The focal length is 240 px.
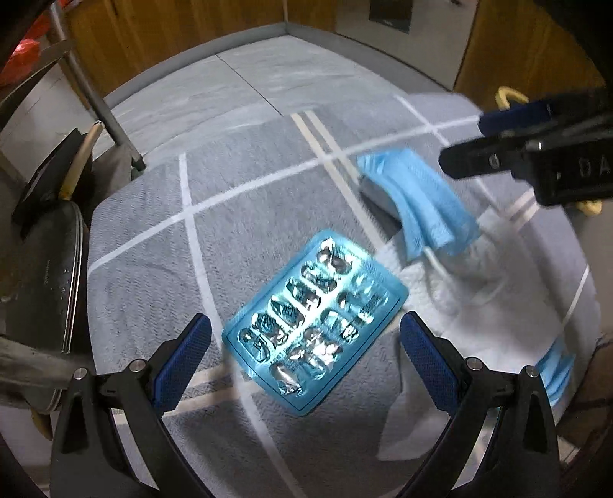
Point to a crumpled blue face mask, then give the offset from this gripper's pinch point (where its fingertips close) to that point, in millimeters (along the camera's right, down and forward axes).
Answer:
(417, 198), offset (68, -66, -5)

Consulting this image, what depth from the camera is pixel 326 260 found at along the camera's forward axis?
0.14m

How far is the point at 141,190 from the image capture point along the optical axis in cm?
18.0

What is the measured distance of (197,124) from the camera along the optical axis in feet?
1.89

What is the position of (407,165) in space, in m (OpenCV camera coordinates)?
(0.070, -0.058, 0.140)

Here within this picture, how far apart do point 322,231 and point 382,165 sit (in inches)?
2.38

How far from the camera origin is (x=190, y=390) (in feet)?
0.38

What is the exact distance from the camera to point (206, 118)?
1.923 feet

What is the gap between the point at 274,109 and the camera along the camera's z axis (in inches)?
22.69

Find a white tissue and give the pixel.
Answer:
[459,307]

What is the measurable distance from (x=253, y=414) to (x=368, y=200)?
0.525 ft

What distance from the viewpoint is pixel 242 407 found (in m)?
0.11

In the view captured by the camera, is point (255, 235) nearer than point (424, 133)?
Yes

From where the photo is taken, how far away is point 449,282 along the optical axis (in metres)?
0.14

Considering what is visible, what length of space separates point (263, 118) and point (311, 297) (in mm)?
587

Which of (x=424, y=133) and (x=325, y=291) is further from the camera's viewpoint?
(x=424, y=133)

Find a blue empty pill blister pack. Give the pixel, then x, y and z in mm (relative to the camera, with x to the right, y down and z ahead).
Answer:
(314, 322), at (6, 38, 124)

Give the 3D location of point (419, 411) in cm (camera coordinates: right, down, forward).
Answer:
(6.9, 9.5, 10.4)

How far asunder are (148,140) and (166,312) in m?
0.72

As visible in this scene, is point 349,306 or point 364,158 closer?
point 349,306

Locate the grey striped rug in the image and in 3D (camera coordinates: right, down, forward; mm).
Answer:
(153, 276), at (-109, 18, 146)
